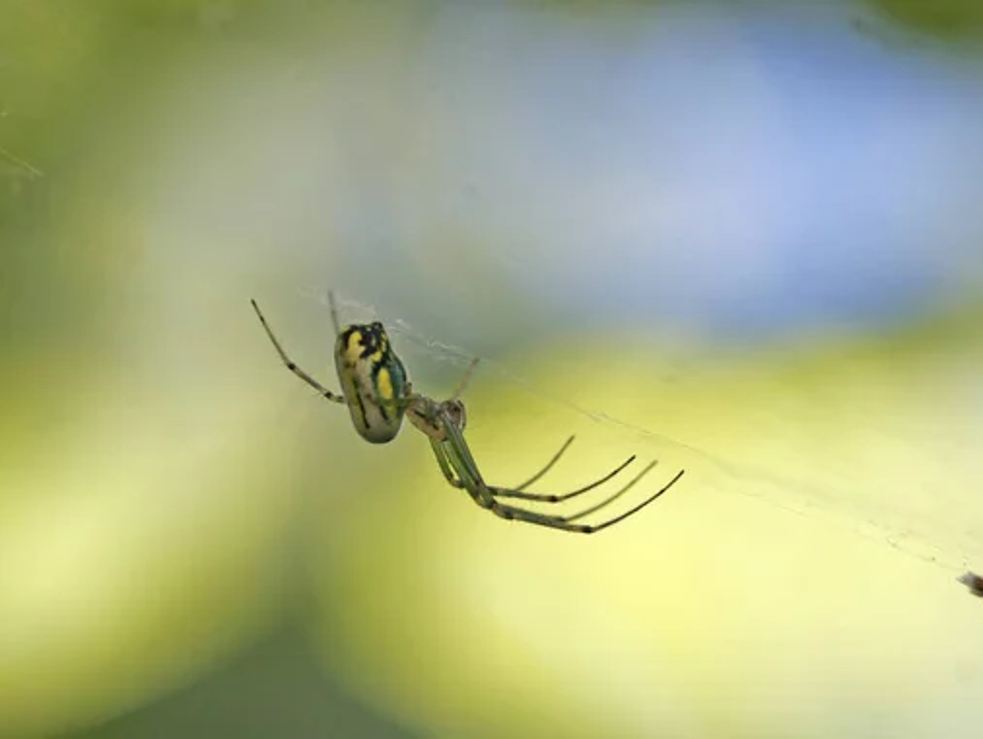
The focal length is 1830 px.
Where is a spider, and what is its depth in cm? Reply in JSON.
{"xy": [441, 426], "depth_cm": 7.1}
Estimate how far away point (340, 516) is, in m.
0.079
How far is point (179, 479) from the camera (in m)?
0.081
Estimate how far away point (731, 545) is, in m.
0.077
